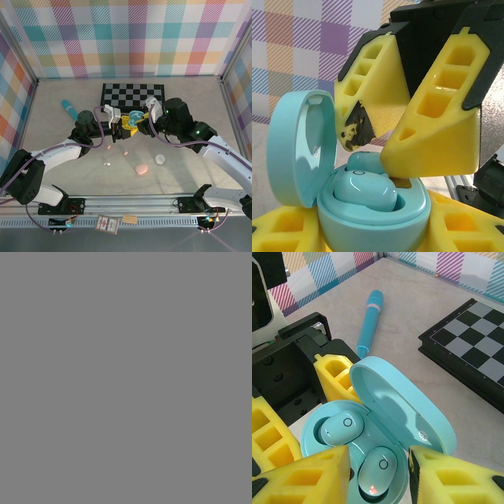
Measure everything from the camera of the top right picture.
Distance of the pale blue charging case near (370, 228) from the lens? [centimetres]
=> 5.3 centimetres
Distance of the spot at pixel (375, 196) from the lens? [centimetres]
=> 6.2 centimetres
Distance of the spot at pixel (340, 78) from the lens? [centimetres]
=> 11.3 centimetres
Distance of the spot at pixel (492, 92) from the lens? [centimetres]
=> 6.8 centimetres
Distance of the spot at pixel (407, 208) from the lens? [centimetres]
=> 6.1 centimetres
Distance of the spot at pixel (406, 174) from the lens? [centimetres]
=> 8.1 centimetres
